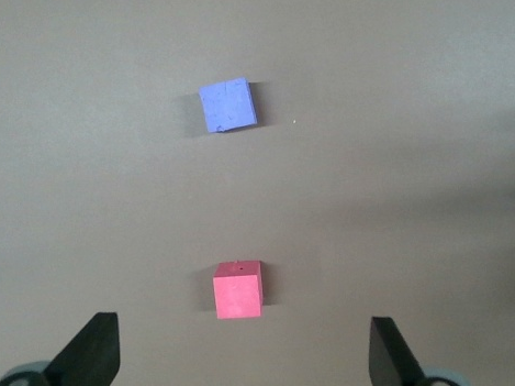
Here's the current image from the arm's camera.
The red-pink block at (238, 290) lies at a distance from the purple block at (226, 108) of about 24.3 centimetres.
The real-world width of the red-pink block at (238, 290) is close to 6.5 centimetres.
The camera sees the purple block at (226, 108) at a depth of 54.5 centimetres.
